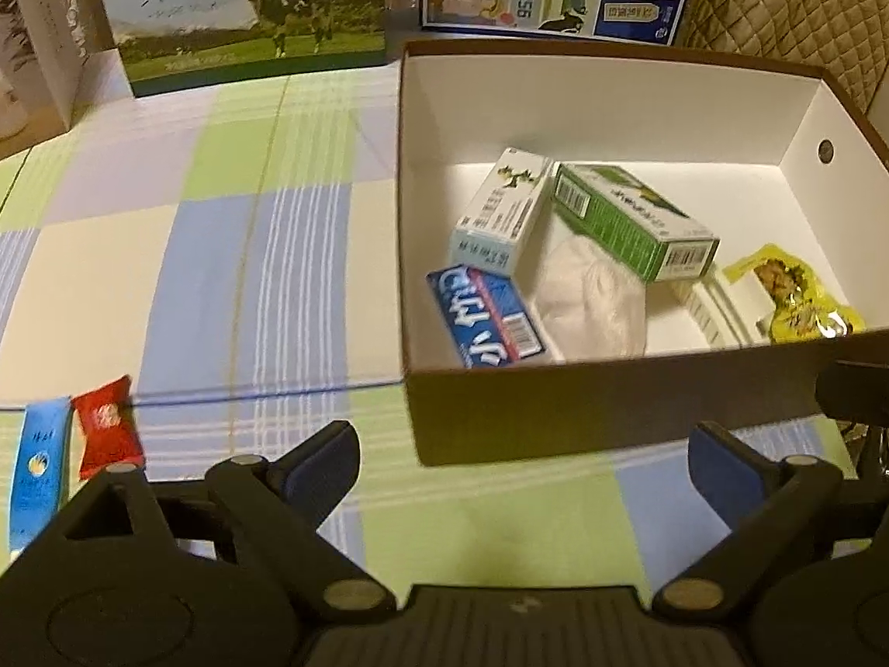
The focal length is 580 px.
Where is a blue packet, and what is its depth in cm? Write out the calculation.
Location: (486, 321)
Edge pixels: (449, 330), (519, 299)
Apparent size = √((519 - 449)² + (330 - 299)²) = 77 px
True size ≈ 4.6 cm
Depth = focal length × true size / apparent size = 580 × 4.6 / 77 = 34.6 cm
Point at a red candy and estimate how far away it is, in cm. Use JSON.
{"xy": [104, 428], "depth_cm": 27.6}
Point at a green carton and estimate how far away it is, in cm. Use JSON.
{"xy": [634, 220], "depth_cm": 34.6}
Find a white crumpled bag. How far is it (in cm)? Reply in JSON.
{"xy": [591, 302], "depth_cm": 31.3}
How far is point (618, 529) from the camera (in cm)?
30.3
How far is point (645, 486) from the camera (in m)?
0.320
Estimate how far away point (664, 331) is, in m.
0.383
